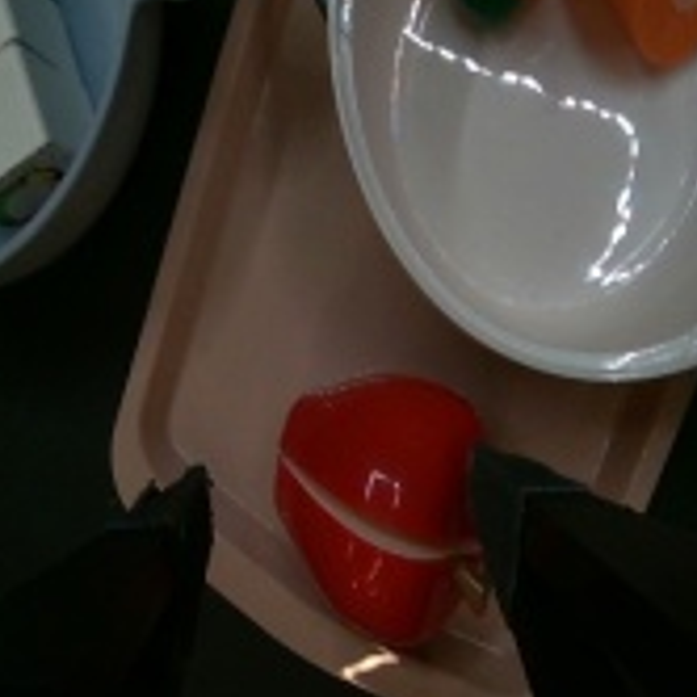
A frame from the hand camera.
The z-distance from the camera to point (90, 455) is 24.0 centimetres.
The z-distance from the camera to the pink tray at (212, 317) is 23.1 centimetres.
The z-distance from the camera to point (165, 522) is 11.2 centimetres.
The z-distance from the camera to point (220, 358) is 23.1 centimetres.
